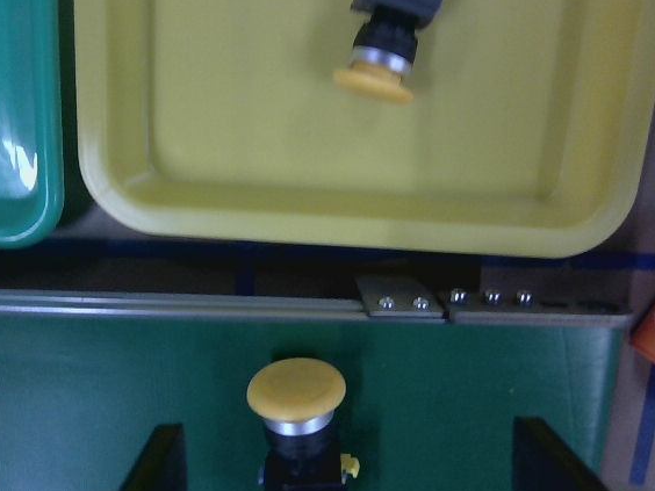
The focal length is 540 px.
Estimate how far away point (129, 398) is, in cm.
23.8
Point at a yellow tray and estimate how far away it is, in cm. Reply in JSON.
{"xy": [218, 132], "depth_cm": 27.6}
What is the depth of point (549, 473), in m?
0.123
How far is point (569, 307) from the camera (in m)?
0.236
